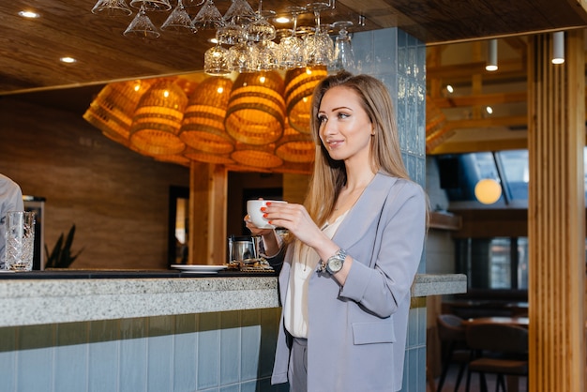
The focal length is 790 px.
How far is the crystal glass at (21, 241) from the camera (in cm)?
247.1
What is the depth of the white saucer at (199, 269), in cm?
271.9
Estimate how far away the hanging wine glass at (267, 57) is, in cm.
333.0
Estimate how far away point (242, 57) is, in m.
3.385
